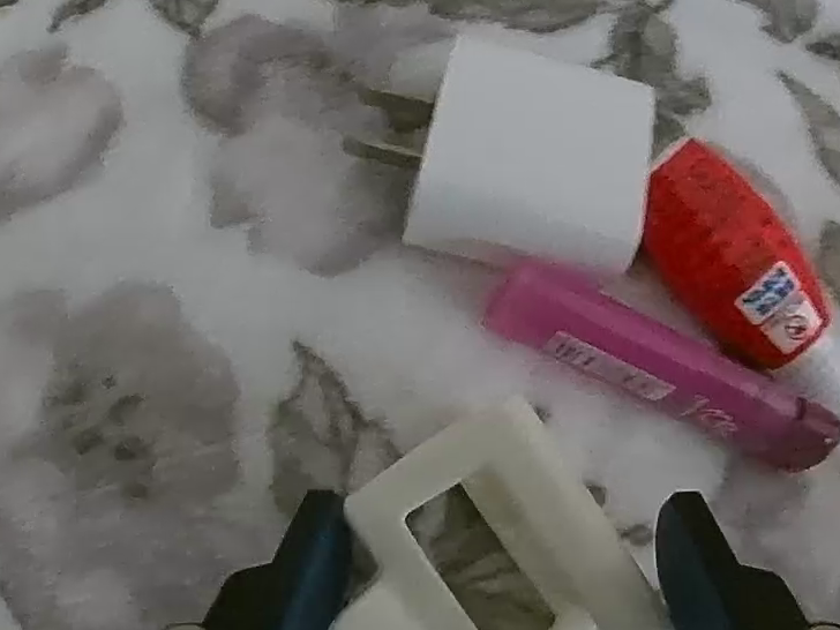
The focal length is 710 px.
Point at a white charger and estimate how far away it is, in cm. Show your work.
Location: (535, 150)
Edge pixels: (477, 260), (526, 52)
Size in the image = √((526 − 477)² + (260 − 52)²) = 214 px
True size ≈ 4.2 cm
Depth = focal length × true size / size in the image = 710 × 4.2 / 214 = 13.9 cm
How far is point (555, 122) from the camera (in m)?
0.129
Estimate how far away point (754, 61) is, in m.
0.182
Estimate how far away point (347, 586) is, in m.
0.110
